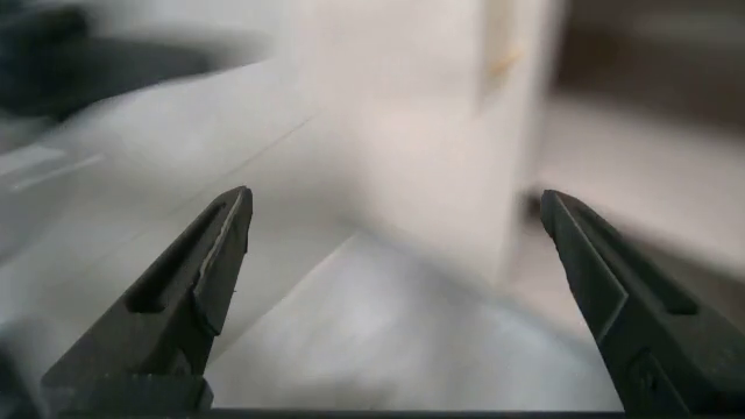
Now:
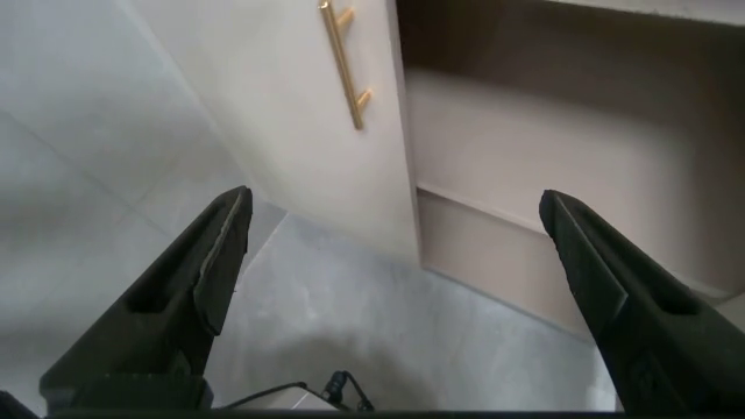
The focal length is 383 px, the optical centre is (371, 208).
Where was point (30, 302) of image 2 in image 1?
[126, 229]
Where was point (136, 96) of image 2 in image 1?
[269, 65]
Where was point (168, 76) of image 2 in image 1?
[300, 54]
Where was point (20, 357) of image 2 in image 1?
[100, 282]
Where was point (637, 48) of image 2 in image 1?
out of view
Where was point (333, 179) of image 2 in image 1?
[431, 175]
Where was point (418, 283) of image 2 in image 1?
[487, 321]
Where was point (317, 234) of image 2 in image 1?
[386, 252]
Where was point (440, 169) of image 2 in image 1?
[552, 172]
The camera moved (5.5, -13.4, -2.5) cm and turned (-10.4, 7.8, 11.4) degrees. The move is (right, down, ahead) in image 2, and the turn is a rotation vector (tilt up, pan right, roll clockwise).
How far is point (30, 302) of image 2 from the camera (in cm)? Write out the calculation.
Same point in image 1: (126, 229)
Lens distortion: small
Without the rotation = (126, 229) rotated by (10.4, -7.8, -11.4) degrees = (50, 217)
Shift in y = 217 - 302 = -85 px
Pixels from centre = 217 - 208 = 9 px
Depth = (focal length * move down - pixels from centre * move ahead) / shift = (383 * (-13.4) - 9 * (-2.5)) / (-85) = (-5132.2 - (-22.5)) / (-85) = -5109.7 / (-85) = 60.1 cm
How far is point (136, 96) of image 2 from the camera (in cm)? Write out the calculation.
Same point in image 1: (269, 65)
Lens distortion: small
Without the rotation = (269, 65) rotated by (10.4, -7.8, -11.4) degrees = (160, 2)
Shift in y = 2 - 96 = -94 px
Pixels from centre = 2 - 208 = -206 px
Depth = (focal length * move down - pixels from centre * move ahead) / shift = (383 * (-13.4) - (-206) * (-2.5)) / (-94) = (-5132.2 - 515) / (-94) = -5647.2 / (-94) = 60.1 cm
